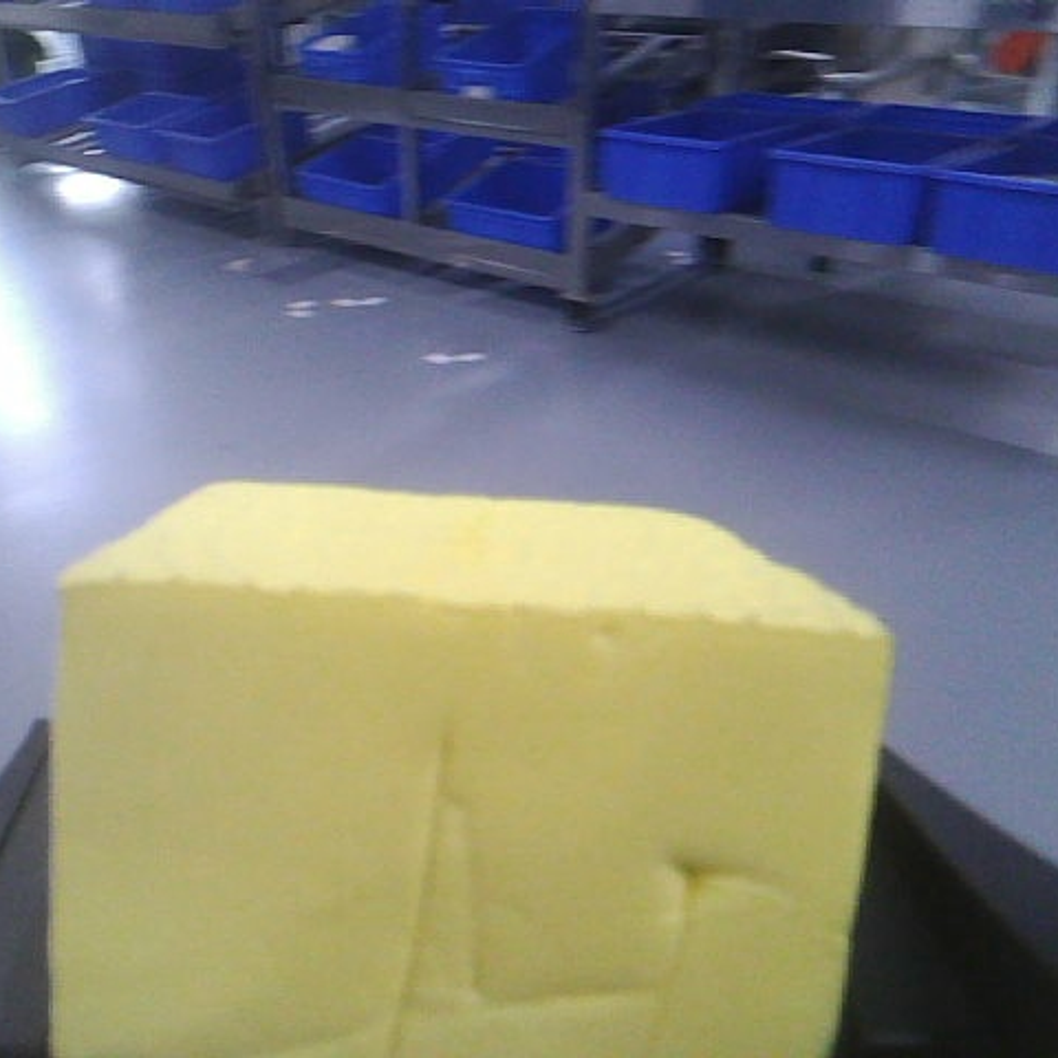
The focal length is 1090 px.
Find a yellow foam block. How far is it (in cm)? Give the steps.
Position in the image: (470, 748)
Edges: (51, 770), (876, 770)
Span in the image = 876 - 51 = 825 px
Actual span: about 6.0 cm
Depth = focal length * actual span / span in the image = 1090 * 6.0 / 825 = 7.9 cm
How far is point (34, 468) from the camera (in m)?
2.379
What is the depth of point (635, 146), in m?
2.264
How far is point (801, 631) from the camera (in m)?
0.077
